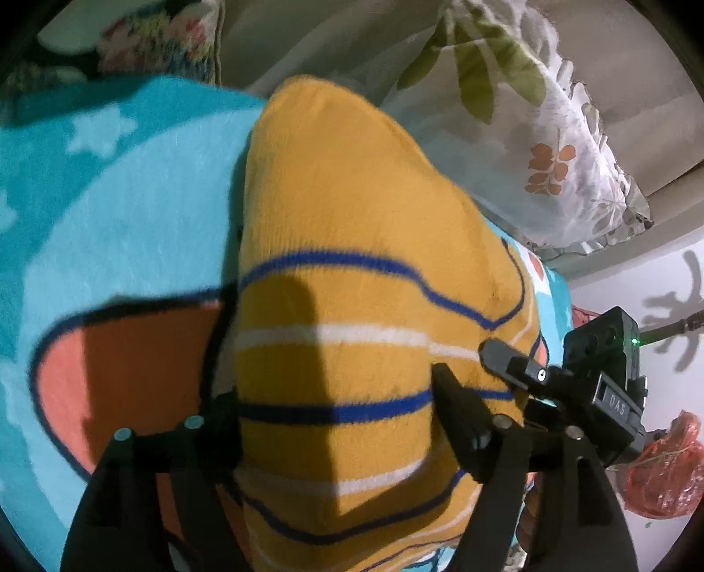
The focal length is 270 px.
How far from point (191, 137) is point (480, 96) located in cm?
21.5

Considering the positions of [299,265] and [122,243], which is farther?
[122,243]

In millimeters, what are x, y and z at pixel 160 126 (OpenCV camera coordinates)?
(-126, -113, 122)

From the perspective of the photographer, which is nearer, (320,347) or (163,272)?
(320,347)

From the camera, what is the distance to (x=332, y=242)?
0.083m

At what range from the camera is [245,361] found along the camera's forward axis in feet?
0.261

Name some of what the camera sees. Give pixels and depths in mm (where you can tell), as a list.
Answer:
- teal cartoon blanket (123, 194)
- red plastic bag (669, 475)
- mustard-yellow knit garment (352, 247): 85 mm

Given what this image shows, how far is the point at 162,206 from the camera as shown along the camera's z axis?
4.66 inches

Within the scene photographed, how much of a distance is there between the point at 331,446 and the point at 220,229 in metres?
0.124

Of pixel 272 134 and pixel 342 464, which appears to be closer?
pixel 342 464

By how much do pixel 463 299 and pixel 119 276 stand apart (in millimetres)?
174

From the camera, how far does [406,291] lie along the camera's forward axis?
90 mm

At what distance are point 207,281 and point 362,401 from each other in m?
0.101

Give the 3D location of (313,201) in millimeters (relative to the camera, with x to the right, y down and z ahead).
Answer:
(-12, -31, 87)

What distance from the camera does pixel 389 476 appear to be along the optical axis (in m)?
0.069

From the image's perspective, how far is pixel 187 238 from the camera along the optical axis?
0.406 ft

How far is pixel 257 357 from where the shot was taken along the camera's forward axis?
0.077 metres

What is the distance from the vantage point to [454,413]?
0.077m
